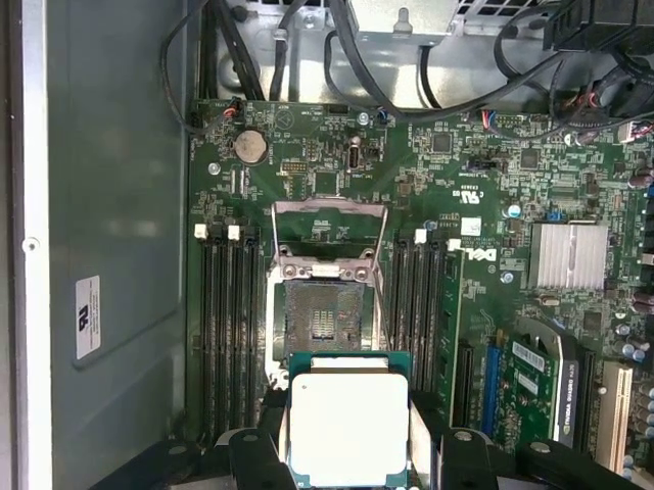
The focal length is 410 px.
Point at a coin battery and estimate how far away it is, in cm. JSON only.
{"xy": [249, 144], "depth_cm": 25.6}
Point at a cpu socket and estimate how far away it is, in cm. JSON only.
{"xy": [326, 322], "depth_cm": 26.7}
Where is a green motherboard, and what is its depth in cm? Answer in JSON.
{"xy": [491, 204], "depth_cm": 26.7}
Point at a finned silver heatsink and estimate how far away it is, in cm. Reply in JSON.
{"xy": [571, 255], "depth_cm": 25.9}
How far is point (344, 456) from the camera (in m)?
0.15
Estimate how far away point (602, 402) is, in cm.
27.4
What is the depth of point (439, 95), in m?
0.27
